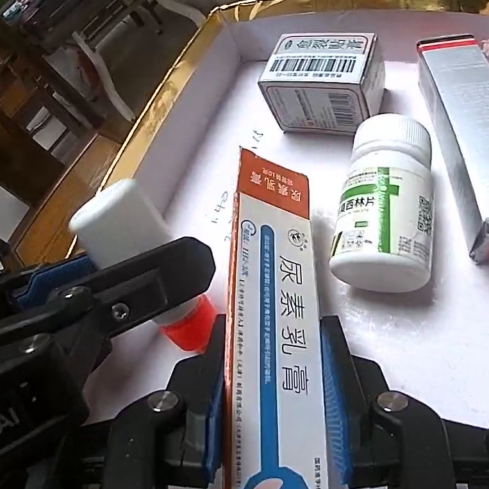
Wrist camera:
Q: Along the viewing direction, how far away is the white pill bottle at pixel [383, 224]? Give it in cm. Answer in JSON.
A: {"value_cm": 11.6}
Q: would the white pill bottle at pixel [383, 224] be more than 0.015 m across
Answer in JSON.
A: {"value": true}
